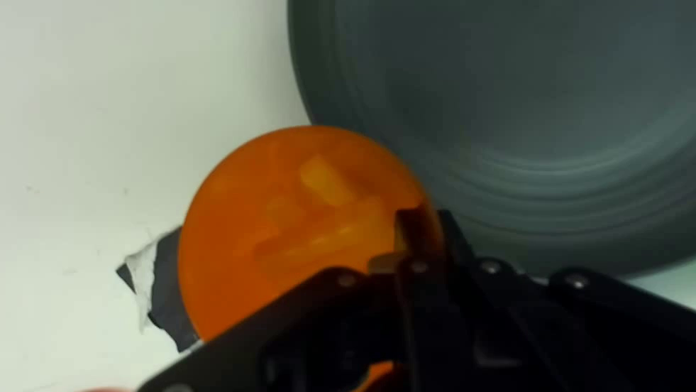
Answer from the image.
Input: depth from camera for the plate @ <550, 62>
Use a full sentence.
Output: The z-distance from the camera to the plate @ <550, 62> is 25.6 centimetres.
Input: Please tell me the depth of the point at <159, 332> as seen from the camera. Use a full sentence.
Output: The depth of the point at <159, 332> is 30.9 centimetres.
Input: What's the camera's distance to the point at <594, 156>? Use a full sentence.
Output: The point at <594, 156> lies at roughly 26.3 centimetres from the camera.
Input: What distance is there between the point at <159, 332> and the plate @ <550, 62>? Use a full sentence.
Output: The distance from the point at <159, 332> to the plate @ <550, 62> is 26.2 centimetres.
Input: Say the depth of the point at <544, 128>. Use a full sentence.
Output: In this image, the depth of the point at <544, 128> is roughly 26.2 centimetres.
Input: Between the point at <19, 39> and the point at <317, 159>, what's closest to the camera? Use a full sentence.
Output: In the depth comparison of the point at <19, 39> and the point at <317, 159>, the closer one is the point at <317, 159>.
Input: does the camera sit more than 12 centimetres from the point at <162, 273>
True or false?
Output: true
Input: Give an estimate of the distance between the point at <544, 128> and the point at <162, 273>. Use a full sentence.
Output: A string stretched from the point at <544, 128> to the point at <162, 273> would measure 22.1 centimetres.
